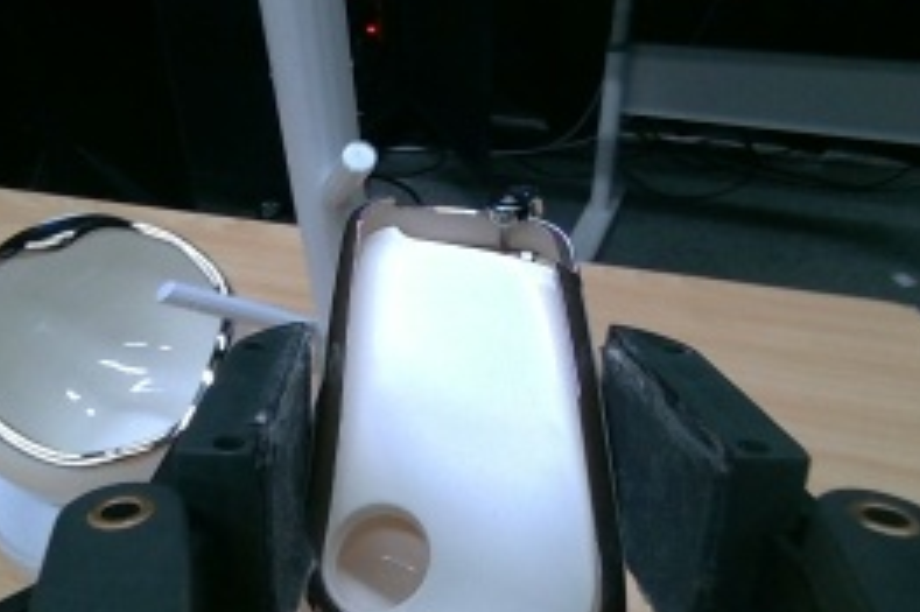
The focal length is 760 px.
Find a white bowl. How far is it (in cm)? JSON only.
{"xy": [85, 333], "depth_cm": 38.4}
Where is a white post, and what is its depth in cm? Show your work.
Location: (309, 99)
Edges: (281, 128), (354, 116)
Apparent size = √((354 - 281)² + (128 - 116)²) = 74 px
True size ≈ 1.8 cm
Distance = focal length · true size / apparent size = 760 · 1.8 / 74 = 18.5 cm
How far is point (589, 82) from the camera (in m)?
2.038
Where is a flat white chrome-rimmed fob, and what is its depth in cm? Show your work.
Location: (449, 361)
Edges: (316, 430), (603, 442)
Apparent size = √((603 - 316)² + (442 - 430)²) = 287 px
True size ≈ 3.3 cm
Distance = focal length · true size / apparent size = 760 · 3.3 / 287 = 8.7 cm
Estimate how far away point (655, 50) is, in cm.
151.5
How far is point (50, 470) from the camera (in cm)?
30.5
